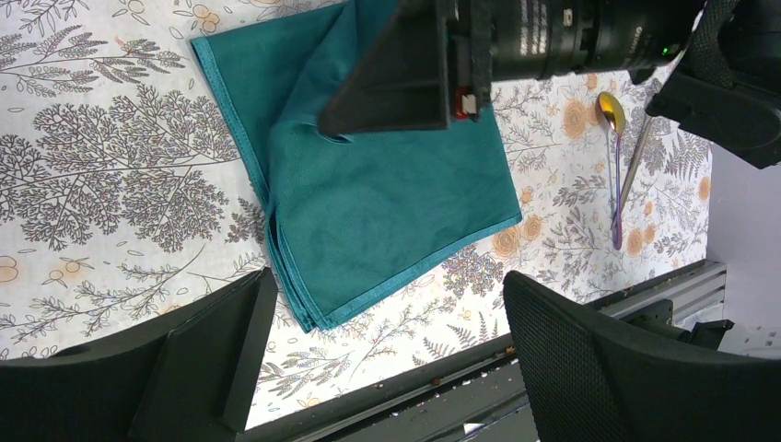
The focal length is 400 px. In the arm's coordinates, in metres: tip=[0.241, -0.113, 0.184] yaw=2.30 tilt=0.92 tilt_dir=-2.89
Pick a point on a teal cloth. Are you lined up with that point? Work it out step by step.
Teal cloth: pixel (380, 202)
Going straight down, the gripper lands at: (271, 232)
Gap right in the picture ≈ 0.094 m
Gap up in the picture ≈ 0.022 m
Picture right, in the arm's axes = (cos(yaw), sin(yaw)) = (cos(2.30), sin(2.30)) = (-0.666, 0.746)
Picture up, in the arm's axes = (-sin(yaw), cos(yaw)) = (-0.746, -0.666)
Move = gap right * picture right + gap up * picture up = 0.094 * (-0.666, 0.746) + 0.022 * (-0.746, -0.666) = (-0.079, 0.055) m
Goal = tip + move = (0.241, -0.113) + (-0.079, 0.055) = (0.162, -0.058) m
Length of the move = sqrt((-0.079)^2 + 0.055^2) = 0.096 m
Lined up (within 0.02 m)? 0.096 >= 0.02, so no
